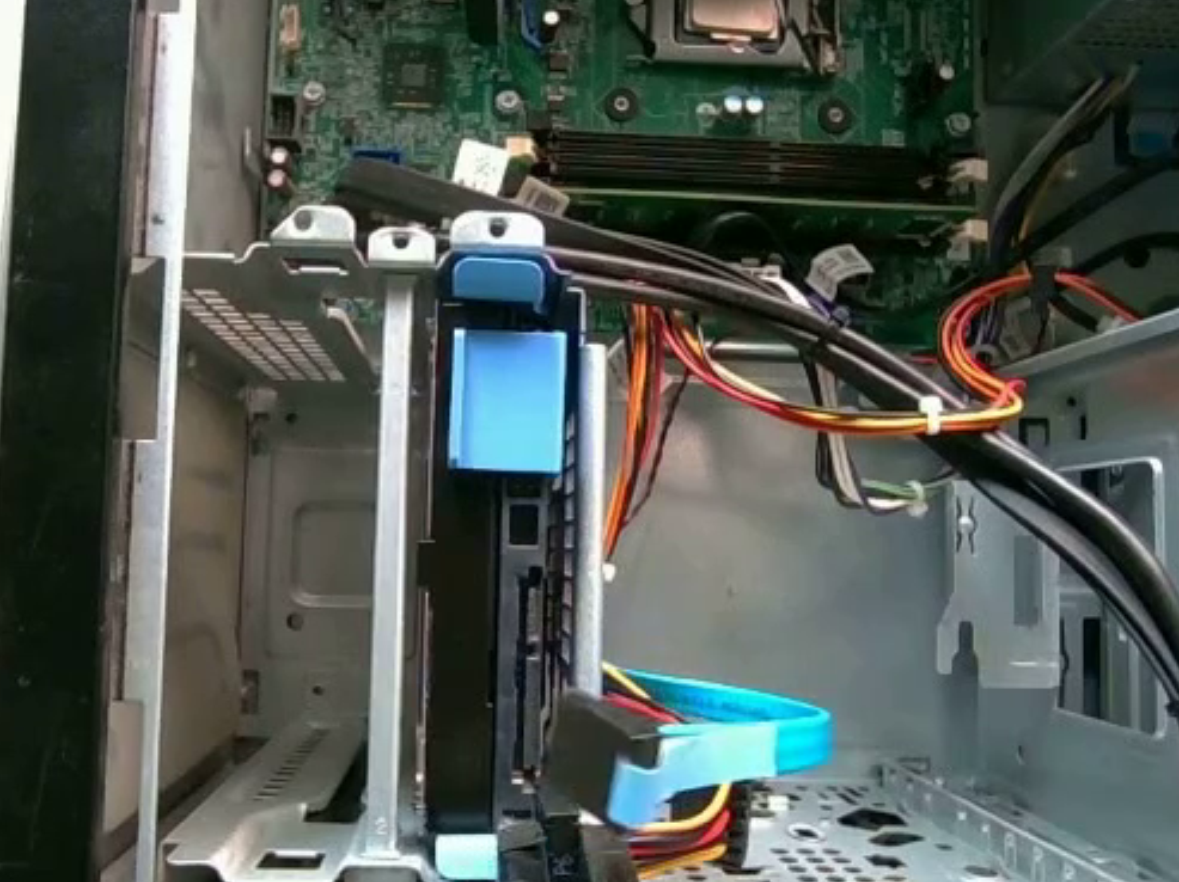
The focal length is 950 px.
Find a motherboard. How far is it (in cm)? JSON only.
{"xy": [737, 82], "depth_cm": 32.3}
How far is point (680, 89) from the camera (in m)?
0.322
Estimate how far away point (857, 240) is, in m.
0.310
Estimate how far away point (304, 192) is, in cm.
31.5
